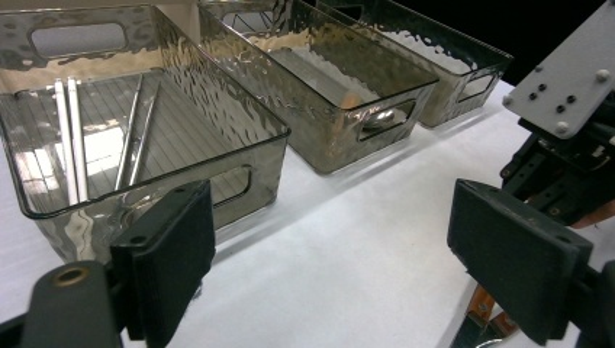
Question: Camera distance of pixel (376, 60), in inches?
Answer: 15.3 in, roughly.

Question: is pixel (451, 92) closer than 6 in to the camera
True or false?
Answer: False

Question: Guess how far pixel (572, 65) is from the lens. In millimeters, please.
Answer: I'd estimate 184 mm.

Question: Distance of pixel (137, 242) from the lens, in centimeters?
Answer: Pixel (137, 242) sits about 6.4 cm away.

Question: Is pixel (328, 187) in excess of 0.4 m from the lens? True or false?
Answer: False

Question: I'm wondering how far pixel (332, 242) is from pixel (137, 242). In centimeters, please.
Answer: approx 20.2 cm

